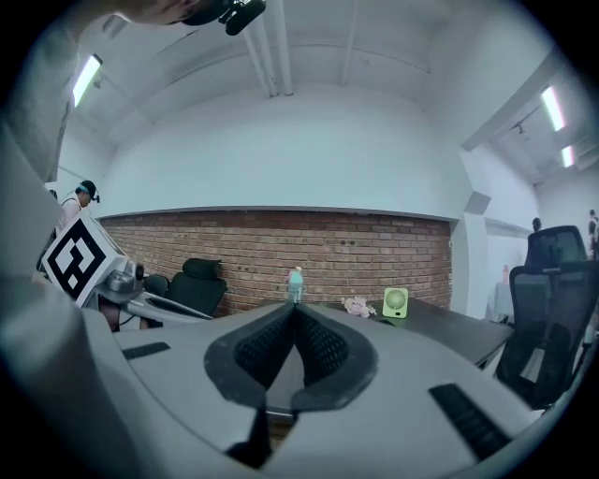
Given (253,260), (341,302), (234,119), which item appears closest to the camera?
(341,302)

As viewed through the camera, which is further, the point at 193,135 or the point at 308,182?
the point at 193,135

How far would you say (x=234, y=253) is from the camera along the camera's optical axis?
1.08 m

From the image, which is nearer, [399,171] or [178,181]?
[399,171]

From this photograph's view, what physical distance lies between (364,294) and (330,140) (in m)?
1.25

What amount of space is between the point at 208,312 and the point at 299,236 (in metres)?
0.81

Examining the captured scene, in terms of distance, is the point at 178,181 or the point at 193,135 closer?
the point at 178,181

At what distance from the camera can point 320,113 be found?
1.10 m

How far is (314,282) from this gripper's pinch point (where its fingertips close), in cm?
94.8

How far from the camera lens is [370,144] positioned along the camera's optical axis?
1.01 metres

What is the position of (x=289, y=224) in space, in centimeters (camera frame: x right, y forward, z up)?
(-6.3, 108.4, 9.0)

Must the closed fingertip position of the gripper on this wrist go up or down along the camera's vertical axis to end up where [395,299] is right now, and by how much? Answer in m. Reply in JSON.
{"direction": "down", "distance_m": 0.311}

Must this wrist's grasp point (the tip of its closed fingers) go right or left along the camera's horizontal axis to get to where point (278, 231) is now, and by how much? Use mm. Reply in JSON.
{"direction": "left", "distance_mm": 142}

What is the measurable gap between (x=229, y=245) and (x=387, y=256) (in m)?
1.26

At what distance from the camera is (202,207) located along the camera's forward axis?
1034mm

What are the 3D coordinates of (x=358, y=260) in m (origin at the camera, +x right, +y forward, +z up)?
(0.457, 1.003, -0.186)

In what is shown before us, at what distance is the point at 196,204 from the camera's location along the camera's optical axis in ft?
3.38

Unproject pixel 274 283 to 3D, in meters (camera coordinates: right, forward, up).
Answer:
(-0.173, 1.020, -0.354)

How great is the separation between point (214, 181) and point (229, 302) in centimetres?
100.4

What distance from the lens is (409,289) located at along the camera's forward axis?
0.93 meters

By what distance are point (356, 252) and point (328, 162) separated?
717 millimetres

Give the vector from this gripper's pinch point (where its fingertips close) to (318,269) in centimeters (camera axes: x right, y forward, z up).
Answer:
(16.0, 90.7, -19.8)

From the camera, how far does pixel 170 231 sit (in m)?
1.16

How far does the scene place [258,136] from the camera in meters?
1.10

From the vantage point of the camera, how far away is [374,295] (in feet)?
3.12

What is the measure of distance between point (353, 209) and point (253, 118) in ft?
4.32

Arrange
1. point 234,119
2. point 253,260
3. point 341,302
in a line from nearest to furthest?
point 341,302 → point 253,260 → point 234,119
